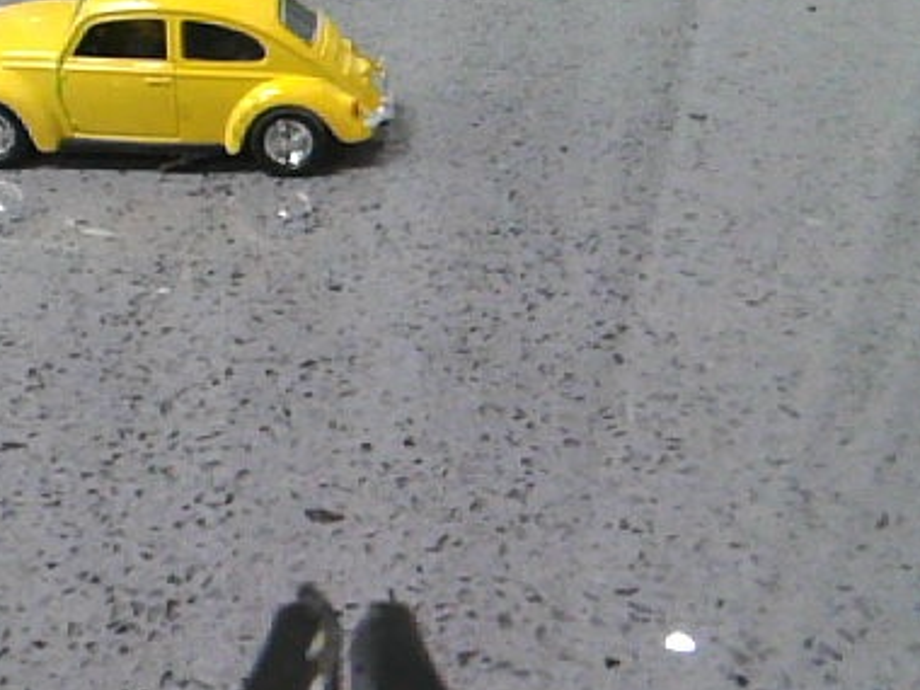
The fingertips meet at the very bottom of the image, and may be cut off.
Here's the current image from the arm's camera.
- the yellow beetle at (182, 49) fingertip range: 7 in
